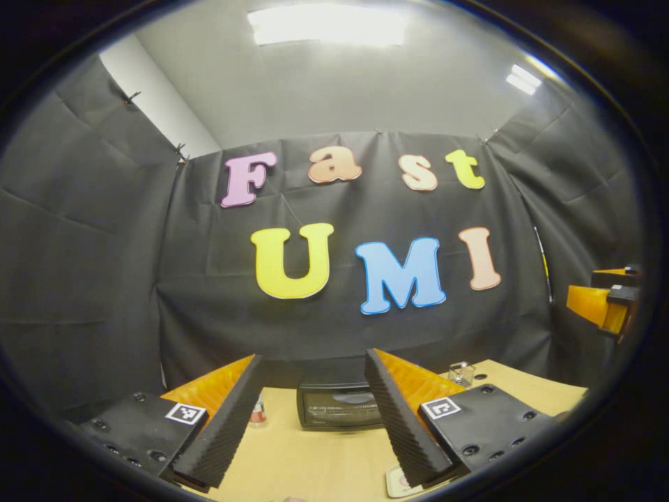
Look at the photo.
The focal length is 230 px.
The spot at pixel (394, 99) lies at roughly 1.820 m from the camera.
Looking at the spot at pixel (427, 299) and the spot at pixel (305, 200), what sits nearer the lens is the spot at pixel (427, 299).
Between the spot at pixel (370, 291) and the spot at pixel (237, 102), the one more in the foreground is the spot at pixel (370, 291).
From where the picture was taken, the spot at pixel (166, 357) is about 0.724 m away.
